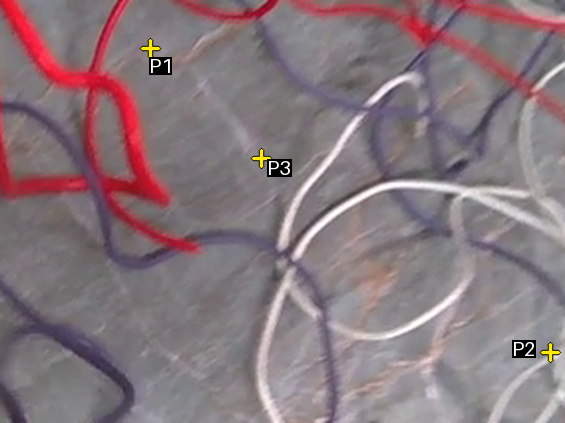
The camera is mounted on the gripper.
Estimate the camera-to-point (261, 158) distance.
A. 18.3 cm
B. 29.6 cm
A. 18.3 cm
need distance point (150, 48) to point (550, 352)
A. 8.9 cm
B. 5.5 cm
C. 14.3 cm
C. 14.3 cm
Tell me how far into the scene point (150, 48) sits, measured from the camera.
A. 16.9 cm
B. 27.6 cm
A. 16.9 cm
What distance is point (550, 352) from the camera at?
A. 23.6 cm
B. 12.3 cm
A. 23.6 cm
